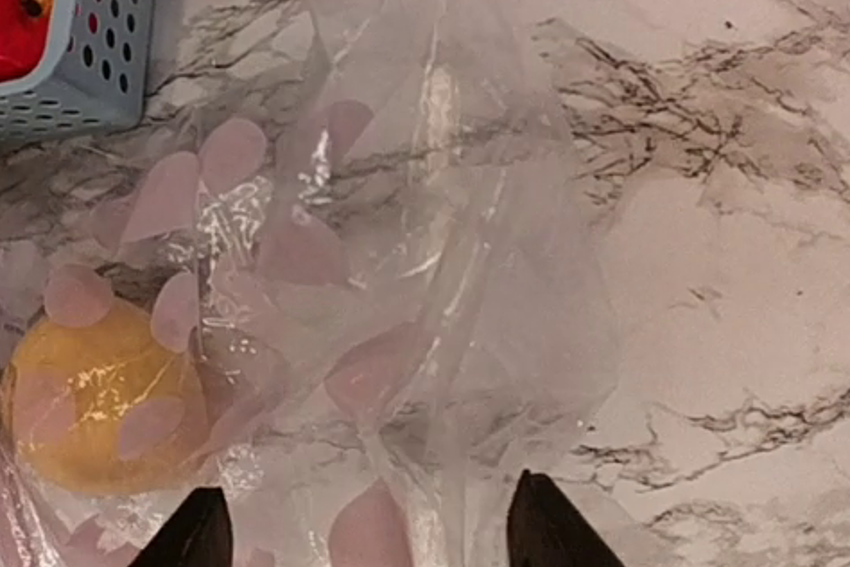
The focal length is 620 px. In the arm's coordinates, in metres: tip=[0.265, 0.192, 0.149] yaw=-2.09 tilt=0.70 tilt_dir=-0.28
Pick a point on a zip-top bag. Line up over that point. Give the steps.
Zip-top bag: pixel (442, 133)
Spot straight below the gripper: (433, 407)
Error right in the picture: about 0.006 m
Error up in the picture: about 0.109 m
Picture right, in the arm's axes = (cos(yaw), sin(yaw)) = (cos(-2.09), sin(-2.09)) = (-0.496, -0.868)
Picture up, in the arm's axes = (-sin(yaw), cos(yaw)) = (0.868, -0.496)
Move = error right * picture right + error up * picture up = 0.006 * (-0.496, -0.868) + 0.109 * (0.868, -0.496) = (0.092, -0.059) m
New position = tip + move = (0.265, 0.192) + (0.092, -0.059) = (0.357, 0.133) m
Length of the move = sqrt(0.092^2 + (-0.059)^2) = 0.109 m
Lined up before the move (within 0.02 m)? 0.109 >= 0.02, so no
